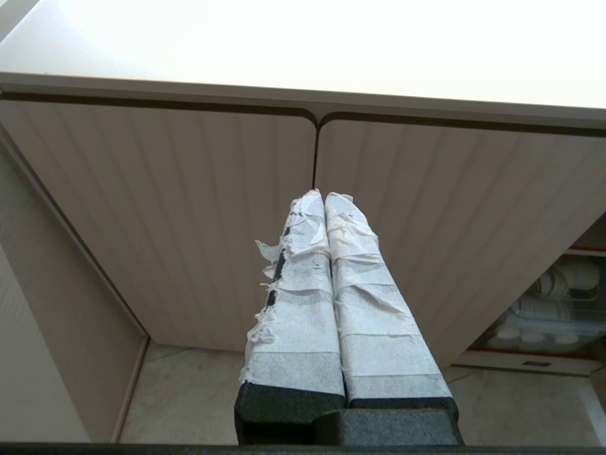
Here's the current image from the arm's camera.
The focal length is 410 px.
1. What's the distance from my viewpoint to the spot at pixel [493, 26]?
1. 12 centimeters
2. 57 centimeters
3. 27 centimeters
2
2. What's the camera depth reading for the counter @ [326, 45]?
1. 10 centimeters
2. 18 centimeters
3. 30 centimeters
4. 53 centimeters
4
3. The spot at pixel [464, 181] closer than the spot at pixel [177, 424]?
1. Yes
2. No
1
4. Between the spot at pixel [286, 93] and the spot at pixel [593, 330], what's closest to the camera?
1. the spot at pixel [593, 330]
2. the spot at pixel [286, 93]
2
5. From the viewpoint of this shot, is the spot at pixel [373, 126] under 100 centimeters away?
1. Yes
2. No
1
